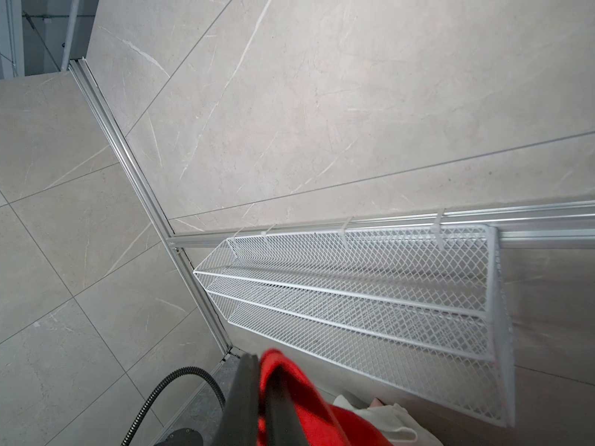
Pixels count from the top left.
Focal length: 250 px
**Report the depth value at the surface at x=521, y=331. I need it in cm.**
Approximately 32.3 cm.

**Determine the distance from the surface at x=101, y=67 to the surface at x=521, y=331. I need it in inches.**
Around 35.6 in.

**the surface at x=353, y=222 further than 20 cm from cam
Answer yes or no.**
Yes

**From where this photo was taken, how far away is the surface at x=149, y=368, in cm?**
Somewhere near 69.7 cm.

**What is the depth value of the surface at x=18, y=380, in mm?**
478 mm or so.

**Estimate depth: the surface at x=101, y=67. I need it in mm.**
Somewhere near 554 mm.

